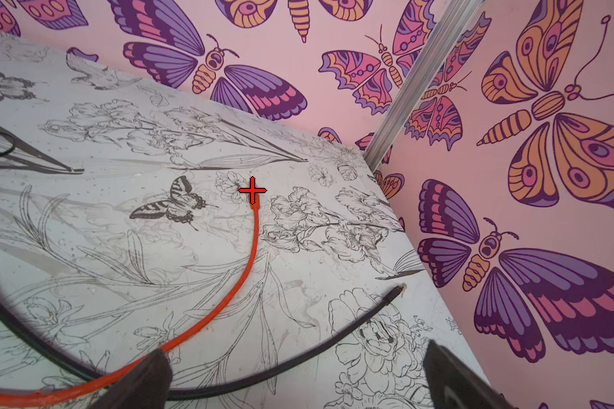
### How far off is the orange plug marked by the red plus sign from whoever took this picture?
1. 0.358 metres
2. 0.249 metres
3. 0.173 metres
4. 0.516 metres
1. 0.358 metres

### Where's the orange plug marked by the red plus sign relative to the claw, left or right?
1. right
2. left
2. left

